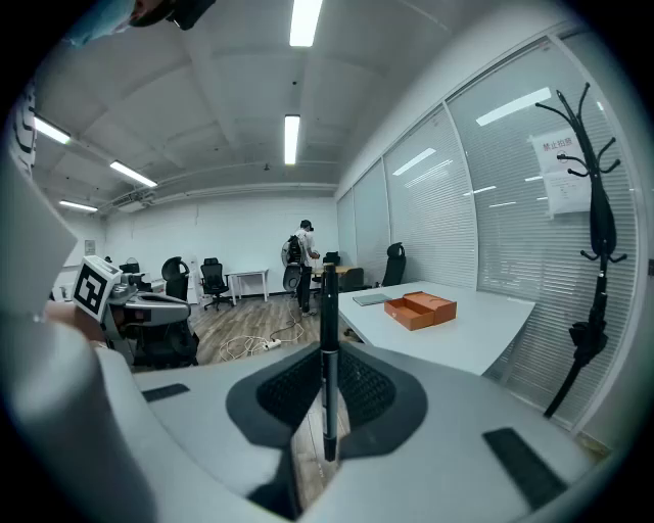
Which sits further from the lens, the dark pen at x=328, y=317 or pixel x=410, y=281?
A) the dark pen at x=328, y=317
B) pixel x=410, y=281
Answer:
B
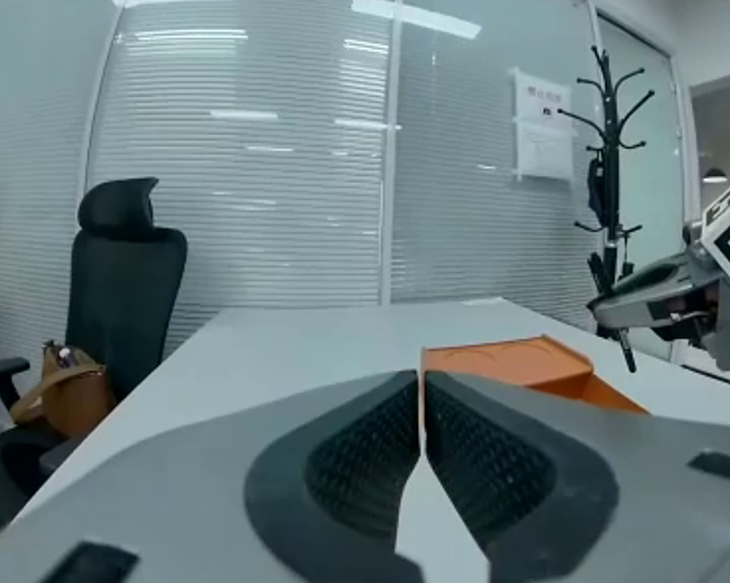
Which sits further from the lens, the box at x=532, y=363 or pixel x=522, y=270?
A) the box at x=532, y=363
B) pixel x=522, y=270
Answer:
B
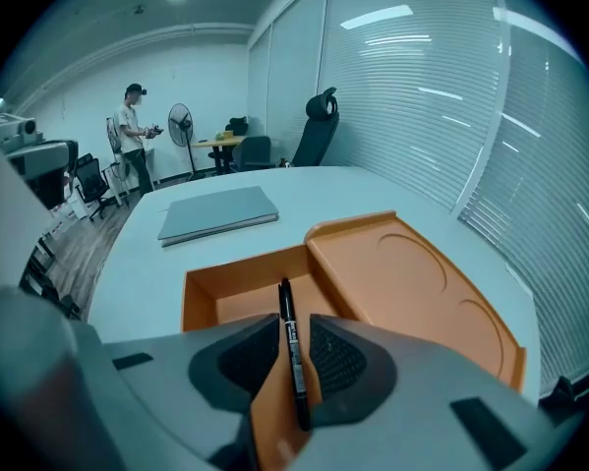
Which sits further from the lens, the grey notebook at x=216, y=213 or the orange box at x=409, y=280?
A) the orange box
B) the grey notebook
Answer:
B
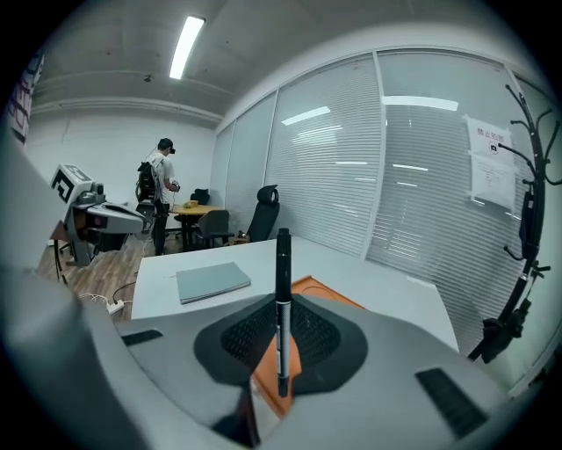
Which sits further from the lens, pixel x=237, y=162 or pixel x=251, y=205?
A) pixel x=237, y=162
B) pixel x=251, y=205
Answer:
A
